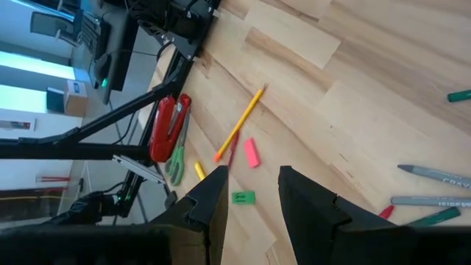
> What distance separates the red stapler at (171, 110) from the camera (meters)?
approximately 0.552 meters
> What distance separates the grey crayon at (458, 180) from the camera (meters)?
approximately 0.214 meters
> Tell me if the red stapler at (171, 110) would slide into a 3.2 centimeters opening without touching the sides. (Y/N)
N
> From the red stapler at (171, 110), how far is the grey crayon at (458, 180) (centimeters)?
approximately 49.5 centimeters
